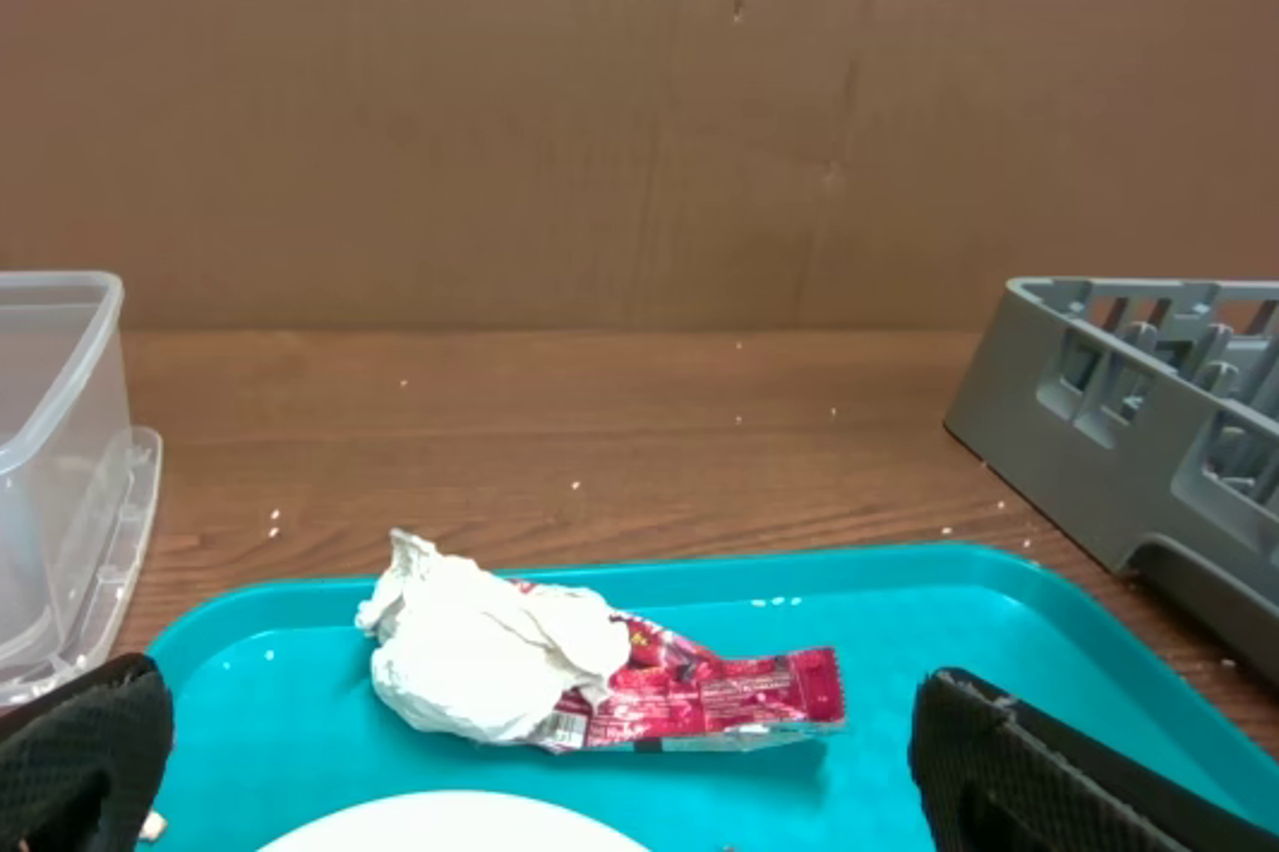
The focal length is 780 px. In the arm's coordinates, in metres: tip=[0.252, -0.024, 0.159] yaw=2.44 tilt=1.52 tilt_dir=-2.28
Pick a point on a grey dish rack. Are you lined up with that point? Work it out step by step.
Grey dish rack: at (1131, 406)
Spot straight below the gripper: below the picture
Error right in the picture ≈ 0.317 m
Error up in the picture ≈ 0.294 m
Picture right, in the arm's axes = (cos(yaw), sin(yaw)) = (cos(2.44), sin(2.44)) = (-0.764, 0.645)
Picture up, in the arm's axes = (-sin(yaw), cos(yaw)) = (-0.645, -0.764)
Move = error right × picture right + error up × picture up = 0.317 × (-0.764, 0.645) + 0.294 × (-0.645, -0.764) = (-0.432, -0.020) m
Goal = tip + move = (0.252, -0.024) + (-0.432, -0.020) = (-0.180, -0.044) m
Length of the move = √((-0.432)² + (-0.020)²) = 0.432 m
Lined up (within 0.02 m)? 0.432 ≥ 0.02, so no
